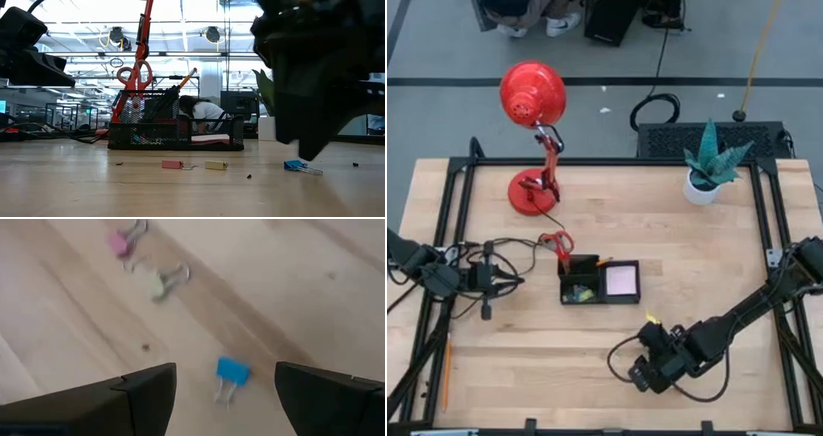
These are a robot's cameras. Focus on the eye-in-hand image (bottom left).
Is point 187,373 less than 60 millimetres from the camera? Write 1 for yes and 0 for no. 0
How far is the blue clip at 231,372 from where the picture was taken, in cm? 12.1 centimetres
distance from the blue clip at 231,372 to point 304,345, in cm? 3.6 centimetres
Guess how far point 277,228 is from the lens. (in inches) 4.3 inches
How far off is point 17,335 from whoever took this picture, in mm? 183 millimetres
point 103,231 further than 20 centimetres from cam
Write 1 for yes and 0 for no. 0
